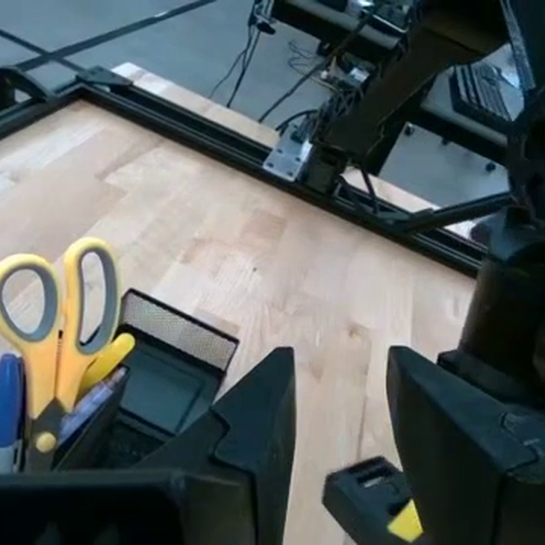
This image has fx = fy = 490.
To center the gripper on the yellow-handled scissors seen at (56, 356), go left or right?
Left
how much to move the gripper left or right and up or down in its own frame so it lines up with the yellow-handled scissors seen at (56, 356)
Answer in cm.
Left 14.2 centimeters, down 7.9 centimeters
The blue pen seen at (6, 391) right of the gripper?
No
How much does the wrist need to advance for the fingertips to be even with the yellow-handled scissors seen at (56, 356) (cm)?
14.4 centimeters
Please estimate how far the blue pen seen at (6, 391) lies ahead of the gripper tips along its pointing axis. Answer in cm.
10.7 centimeters
